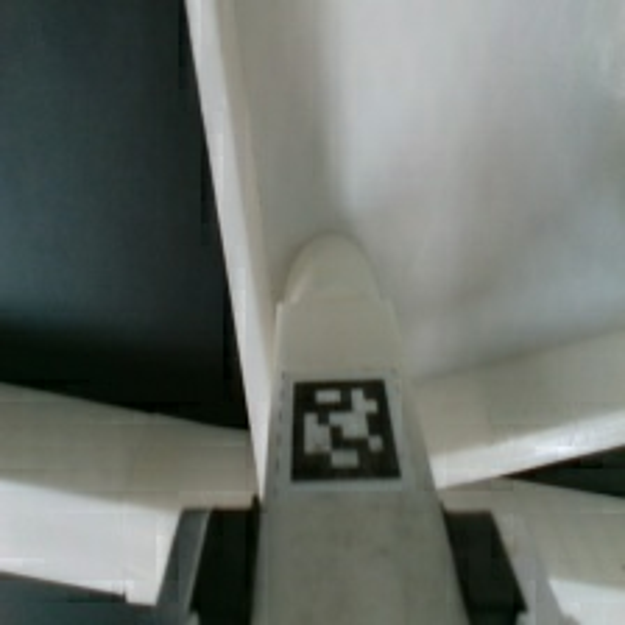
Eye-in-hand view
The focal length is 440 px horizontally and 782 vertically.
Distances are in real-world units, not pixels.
The Euclidean distance from the spot at (386, 252) to the spot at (260, 241) measures 4.2 cm.
The spot at (207, 46) has a depth from the camera of 10.7 cm.
From the viewpoint of this photo, the spot at (252, 118) is 13.6 cm away.
The camera's distance to the spot at (9, 394) comes out to 15.5 cm.
